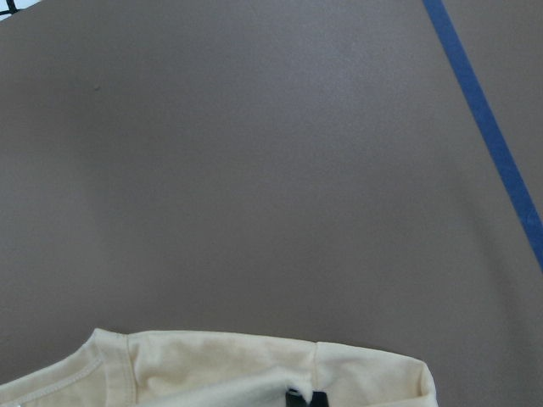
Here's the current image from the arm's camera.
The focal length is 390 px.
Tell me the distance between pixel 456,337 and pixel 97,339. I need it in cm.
About 21.0 centimeters, straight-line.
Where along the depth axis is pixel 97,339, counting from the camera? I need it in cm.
Roughly 24.1 centimeters.
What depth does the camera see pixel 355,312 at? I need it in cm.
22.2 centimeters, roughly.
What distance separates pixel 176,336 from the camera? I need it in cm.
Roughly 23.4 centimeters from the viewpoint.
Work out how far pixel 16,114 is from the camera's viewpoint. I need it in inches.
I'd estimate 10.7 inches.
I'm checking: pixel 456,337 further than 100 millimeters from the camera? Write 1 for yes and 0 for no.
1
